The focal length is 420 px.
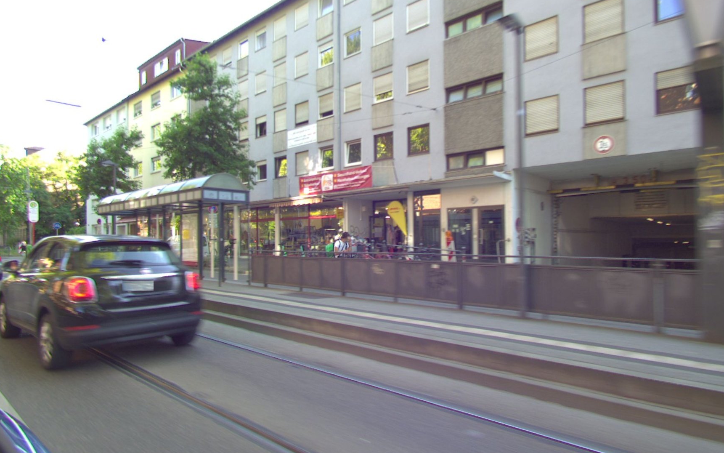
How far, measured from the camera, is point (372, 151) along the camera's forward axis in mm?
20598

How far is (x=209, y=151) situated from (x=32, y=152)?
2794 inches

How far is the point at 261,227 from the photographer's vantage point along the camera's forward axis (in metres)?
29.7

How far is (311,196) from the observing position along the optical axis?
2147 cm

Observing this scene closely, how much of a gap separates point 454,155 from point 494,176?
3025 mm

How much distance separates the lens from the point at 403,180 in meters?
19.3

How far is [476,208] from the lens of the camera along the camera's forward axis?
16972mm

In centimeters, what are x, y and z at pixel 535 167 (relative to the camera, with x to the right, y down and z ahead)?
(642, -213, 1564)

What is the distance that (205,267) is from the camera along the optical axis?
5.19 metres

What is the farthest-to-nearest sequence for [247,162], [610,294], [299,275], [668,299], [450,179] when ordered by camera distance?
[247,162], [450,179], [299,275], [610,294], [668,299]

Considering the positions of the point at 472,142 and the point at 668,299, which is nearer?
the point at 668,299

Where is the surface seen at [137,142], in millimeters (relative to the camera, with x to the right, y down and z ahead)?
(-18326, -6698, 34237)

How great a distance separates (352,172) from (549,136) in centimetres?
838

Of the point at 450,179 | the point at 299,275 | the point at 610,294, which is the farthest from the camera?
the point at 450,179

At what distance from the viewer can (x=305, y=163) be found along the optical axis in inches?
943

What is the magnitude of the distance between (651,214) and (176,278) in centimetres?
2542

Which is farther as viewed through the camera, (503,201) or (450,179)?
(450,179)

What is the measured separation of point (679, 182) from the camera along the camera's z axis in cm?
1598

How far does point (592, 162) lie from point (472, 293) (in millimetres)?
10321

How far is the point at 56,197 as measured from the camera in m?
68.6

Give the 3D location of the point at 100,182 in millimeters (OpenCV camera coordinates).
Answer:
(-20308, -3341, 32482)

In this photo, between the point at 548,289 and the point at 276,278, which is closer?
the point at 548,289

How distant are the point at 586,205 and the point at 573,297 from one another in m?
20.4
